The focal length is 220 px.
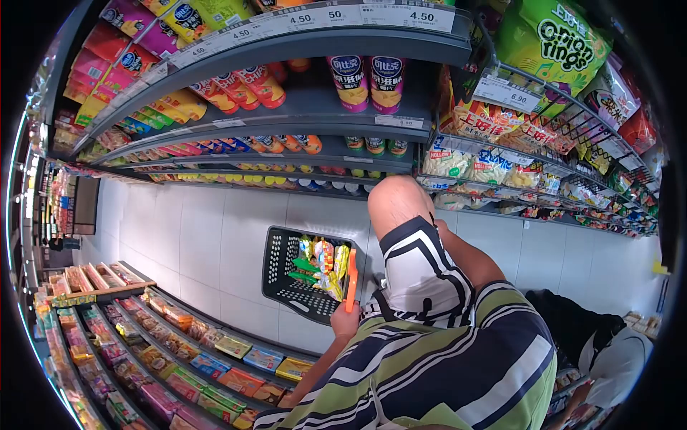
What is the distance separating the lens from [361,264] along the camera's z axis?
58.50 inches

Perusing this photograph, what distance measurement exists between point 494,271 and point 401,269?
22.7cm

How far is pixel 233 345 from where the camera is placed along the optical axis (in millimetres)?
1317

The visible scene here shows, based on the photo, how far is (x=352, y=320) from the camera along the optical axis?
0.59 metres

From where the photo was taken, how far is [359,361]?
33.3 cm

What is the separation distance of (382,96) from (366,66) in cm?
7.1

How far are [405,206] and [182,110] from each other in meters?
0.65

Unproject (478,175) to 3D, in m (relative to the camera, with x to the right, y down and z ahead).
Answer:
(0.487, -0.147, 0.670)

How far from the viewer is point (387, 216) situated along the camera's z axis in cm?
42.1

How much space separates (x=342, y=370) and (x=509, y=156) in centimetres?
58.1

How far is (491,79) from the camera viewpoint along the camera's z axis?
0.17 meters

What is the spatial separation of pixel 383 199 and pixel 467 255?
0.27 metres

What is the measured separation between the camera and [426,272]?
0.41 meters

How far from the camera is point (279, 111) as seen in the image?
0.50 meters

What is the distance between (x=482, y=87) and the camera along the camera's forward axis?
7.43 inches

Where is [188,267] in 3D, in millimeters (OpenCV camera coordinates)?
(-1531, 506, 1751)

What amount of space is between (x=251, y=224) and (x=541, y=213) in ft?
7.16

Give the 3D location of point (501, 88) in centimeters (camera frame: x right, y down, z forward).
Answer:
(19.3, -15.4, 18.0)
